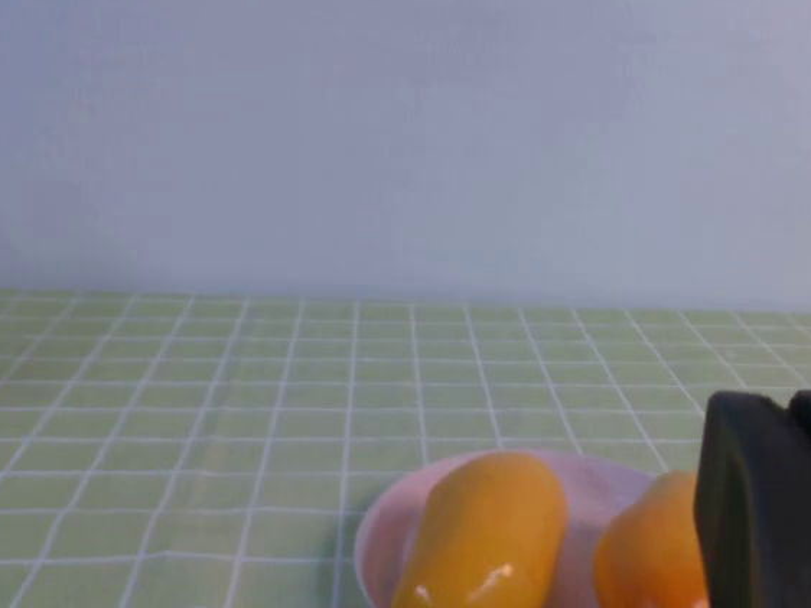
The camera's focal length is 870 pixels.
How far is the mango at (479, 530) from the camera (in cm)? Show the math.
True span ≈ 6.8 cm
Edge pixels: (417, 530), (564, 530)
Span in the image = 564 - 417 = 147 px
Depth = focal length · true span / span in the image = 870 · 6.8 / 147 = 40.2 cm
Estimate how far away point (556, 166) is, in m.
0.740
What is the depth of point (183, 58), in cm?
69.0
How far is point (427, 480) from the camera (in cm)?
47.7
